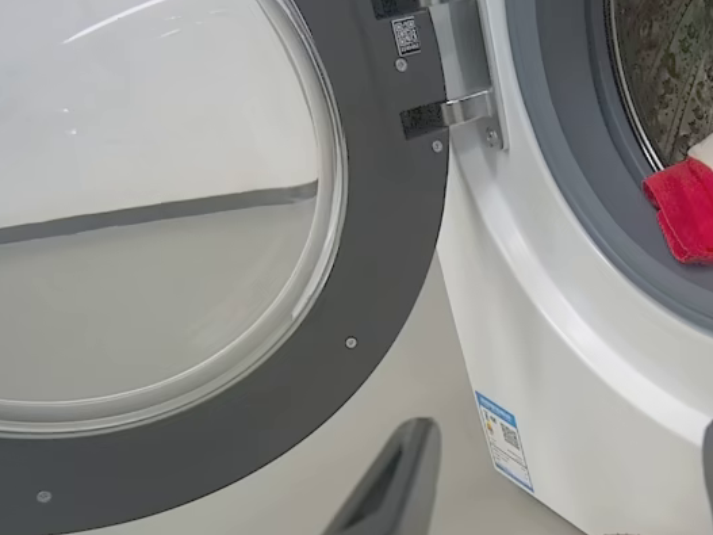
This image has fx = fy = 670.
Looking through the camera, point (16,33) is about thirty-nine centimetres away.
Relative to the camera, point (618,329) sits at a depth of forty-two centimetres.
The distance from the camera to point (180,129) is forty-two centimetres.
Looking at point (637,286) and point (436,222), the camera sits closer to point (637,286).
